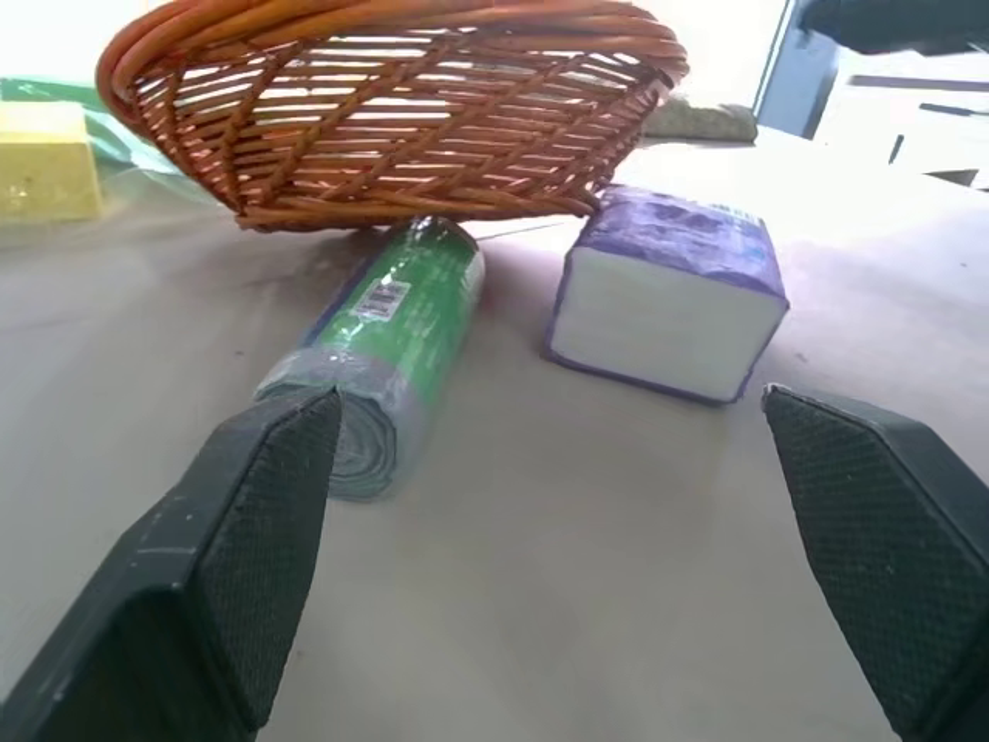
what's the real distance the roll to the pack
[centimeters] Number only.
12.2
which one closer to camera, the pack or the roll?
roll
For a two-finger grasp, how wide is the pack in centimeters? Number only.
8.5
